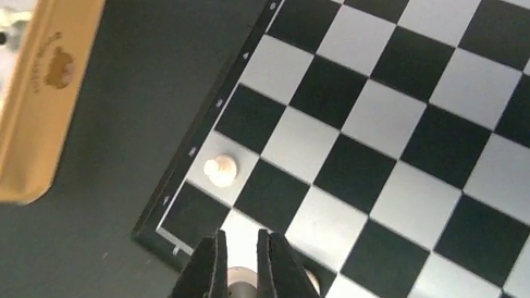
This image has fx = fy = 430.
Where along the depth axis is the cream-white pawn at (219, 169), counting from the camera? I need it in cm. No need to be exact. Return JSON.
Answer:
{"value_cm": 23}
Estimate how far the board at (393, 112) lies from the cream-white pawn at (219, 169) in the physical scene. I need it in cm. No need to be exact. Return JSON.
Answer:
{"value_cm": 9}
